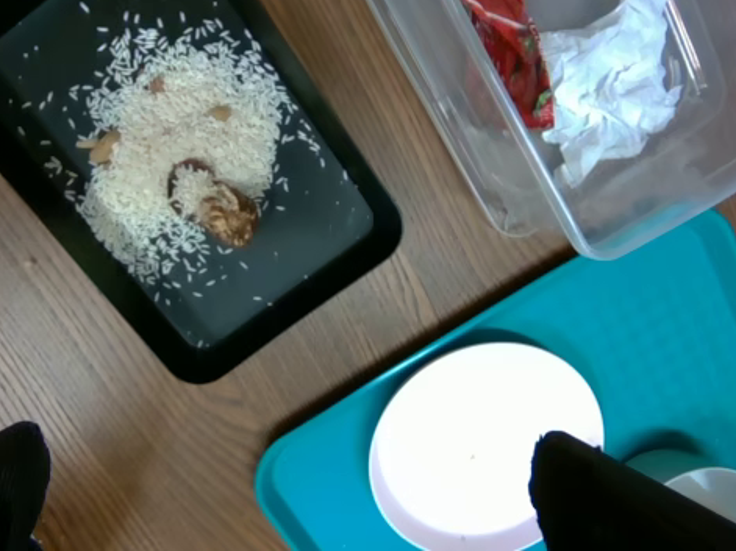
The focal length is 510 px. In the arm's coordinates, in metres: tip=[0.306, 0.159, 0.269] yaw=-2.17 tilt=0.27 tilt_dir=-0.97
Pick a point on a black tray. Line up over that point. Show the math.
Black tray: pixel (7, 49)
Where the gripper would land: (254, 241)
Offset right in the picture ≈ -0.156 m
Offset up in the picture ≈ 0.124 m
Picture right, in the arm's axes = (cos(yaw), sin(yaw)) = (cos(-2.17), sin(-2.17)) = (-0.564, -0.826)
Picture up, in the arm's axes = (-sin(yaw), cos(yaw)) = (0.826, -0.564)
Move = offset right × picture right + offset up × picture up = -0.156 × (-0.564, -0.826) + 0.124 × (0.826, -0.564) = (0.190, 0.059) m
New position = tip + move = (0.306, 0.159) + (0.190, 0.059) = (0.496, 0.218) m
Distance to move = √(0.190² + 0.059²) = 0.199 m
Lined up before the move (within 0.02 m)? 0.199 ≥ 0.02, so no
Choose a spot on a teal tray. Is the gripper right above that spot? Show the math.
Teal tray: pixel (653, 319)
Where the gripper would land: (254, 241)
Offset right in the picture ≈ 0.317 m
Offset up in the picture ≈ -0.061 m
Picture right, in the arm's axes = (cos(yaw), sin(yaw)) = (cos(-2.17), sin(-2.17)) = (-0.564, -0.826)
Picture up, in the arm's axes = (-sin(yaw), cos(yaw)) = (0.826, -0.564)
Move = offset right × picture right + offset up × picture up = 0.317 × (-0.564, -0.826) + (-0.061) × (0.826, -0.564) = (-0.229, -0.227) m
New position = tip + move = (0.306, 0.159) + (-0.229, -0.227) = (0.077, -0.068) m
Distance to move = √((-0.229)² + (-0.227)²) = 0.322 m
Lined up (within 0.02 m)? 0.322 ≥ 0.02, so no
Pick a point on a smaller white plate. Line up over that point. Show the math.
Smaller white plate: pixel (500, 394)
Where the gripper would land: (254, 241)
Offset right in the picture ≈ 0.195 m
Offset up in the picture ≈ -0.121 m
Picture right, in the arm's axes = (cos(yaw), sin(yaw)) = (cos(-2.17), sin(-2.17)) = (-0.564, -0.826)
Picture up, in the arm's axes = (-sin(yaw), cos(yaw)) = (0.826, -0.564)
Move = offset right × picture right + offset up × picture up = 0.195 × (-0.564, -0.826) + (-0.121) × (0.826, -0.564) = (-0.210, -0.093) m
New position = tip + move = (0.306, 0.159) + (-0.210, -0.093) = (0.096, 0.066) m
Distance to move = √((-0.210)² + (-0.093)²) = 0.230 m
Lined up before the move (within 0.02 m)? 0.230 ≥ 0.02, so no
